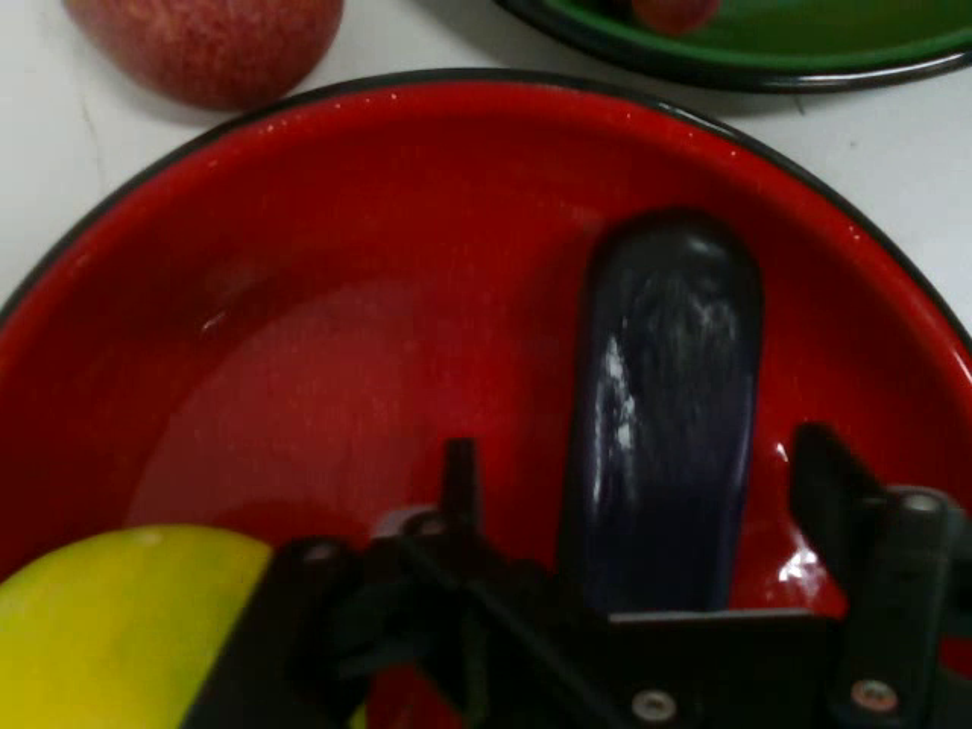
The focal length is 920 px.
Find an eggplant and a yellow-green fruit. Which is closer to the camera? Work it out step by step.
Eggplant: pixel (667, 412), depth ~ 17.9 cm
Yellow-green fruit: pixel (123, 623), depth ~ 15.9 cm
Compare the depths: 15.9 < 17.9
Closer to the camera: yellow-green fruit
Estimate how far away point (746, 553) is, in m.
0.212
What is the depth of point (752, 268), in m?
0.184
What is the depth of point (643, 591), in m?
0.179
